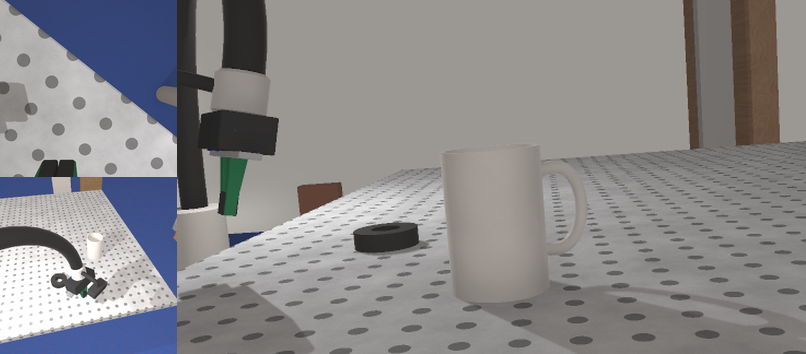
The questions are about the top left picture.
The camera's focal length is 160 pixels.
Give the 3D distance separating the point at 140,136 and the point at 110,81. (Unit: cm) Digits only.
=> 70.3
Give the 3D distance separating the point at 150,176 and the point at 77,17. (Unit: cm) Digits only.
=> 81.9
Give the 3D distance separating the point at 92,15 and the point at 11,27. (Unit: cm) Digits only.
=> 75.7
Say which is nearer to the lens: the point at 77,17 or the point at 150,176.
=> point at 150,176
